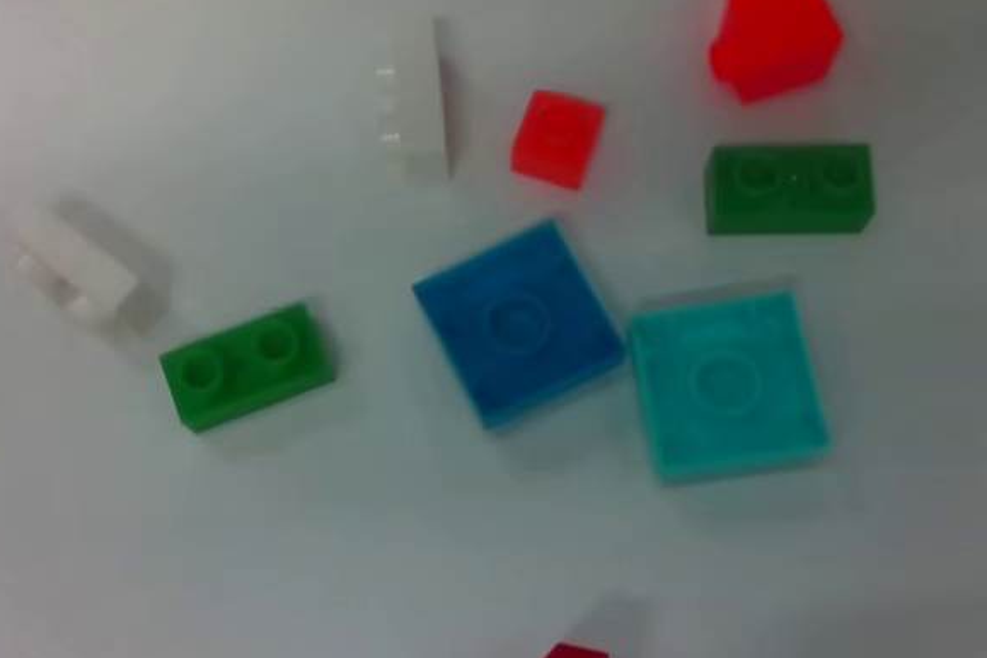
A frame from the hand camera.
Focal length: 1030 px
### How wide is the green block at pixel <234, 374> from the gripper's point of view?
0.017 m

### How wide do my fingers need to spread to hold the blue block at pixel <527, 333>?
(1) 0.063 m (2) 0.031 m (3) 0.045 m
(2)

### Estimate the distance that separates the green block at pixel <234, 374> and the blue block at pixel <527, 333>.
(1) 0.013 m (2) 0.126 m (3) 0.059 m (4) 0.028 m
(3)

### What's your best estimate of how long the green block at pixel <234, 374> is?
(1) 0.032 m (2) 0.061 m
(1)

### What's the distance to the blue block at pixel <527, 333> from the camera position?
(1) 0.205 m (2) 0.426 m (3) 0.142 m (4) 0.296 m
(1)

